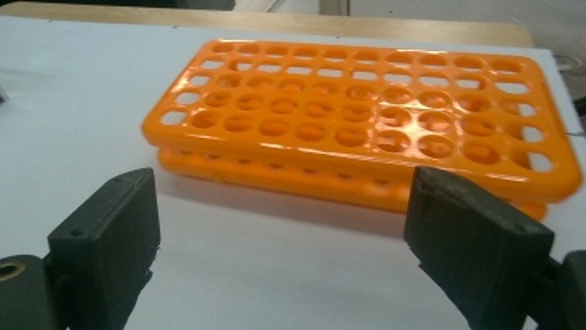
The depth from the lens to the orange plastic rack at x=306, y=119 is 21 centimetres.
